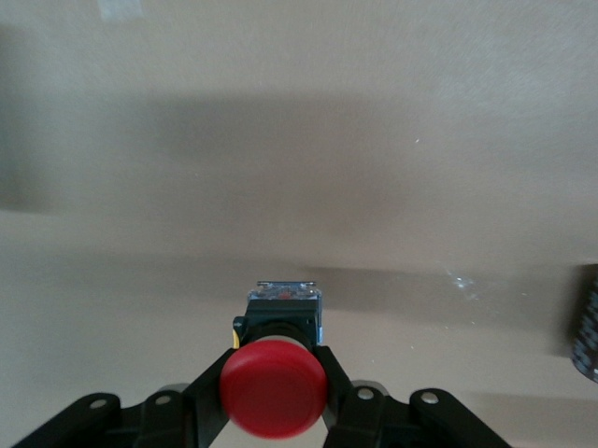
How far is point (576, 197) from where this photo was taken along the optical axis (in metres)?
0.184

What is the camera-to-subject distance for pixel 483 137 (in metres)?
0.180

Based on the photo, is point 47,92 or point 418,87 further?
point 47,92

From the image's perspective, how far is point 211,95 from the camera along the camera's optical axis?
7.60 inches

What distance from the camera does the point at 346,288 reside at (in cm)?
22.4

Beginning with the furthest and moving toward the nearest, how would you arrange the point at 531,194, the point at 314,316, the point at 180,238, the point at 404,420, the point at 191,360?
the point at 191,360
the point at 180,238
the point at 531,194
the point at 314,316
the point at 404,420

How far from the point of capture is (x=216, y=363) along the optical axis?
0.142 metres

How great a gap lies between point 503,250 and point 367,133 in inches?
3.94

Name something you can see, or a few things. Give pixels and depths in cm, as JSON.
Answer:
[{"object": "bare brown tabletop", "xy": [299, 141], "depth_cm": 19.5}, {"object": "red button", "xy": [273, 388], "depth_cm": 12.1}]

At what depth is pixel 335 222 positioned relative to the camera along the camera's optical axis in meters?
0.209

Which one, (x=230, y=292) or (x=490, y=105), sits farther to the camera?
(x=230, y=292)

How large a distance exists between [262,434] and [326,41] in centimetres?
17.2

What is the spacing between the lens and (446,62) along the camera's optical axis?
0.560 ft

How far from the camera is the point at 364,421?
0.096 metres

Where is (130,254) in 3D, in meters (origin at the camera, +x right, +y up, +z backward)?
(-0.113, -0.017, -0.238)

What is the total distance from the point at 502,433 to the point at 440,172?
7.54 inches

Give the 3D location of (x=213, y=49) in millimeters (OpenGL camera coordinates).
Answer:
(-45, 91, -184)

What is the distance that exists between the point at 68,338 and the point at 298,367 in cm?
23.9
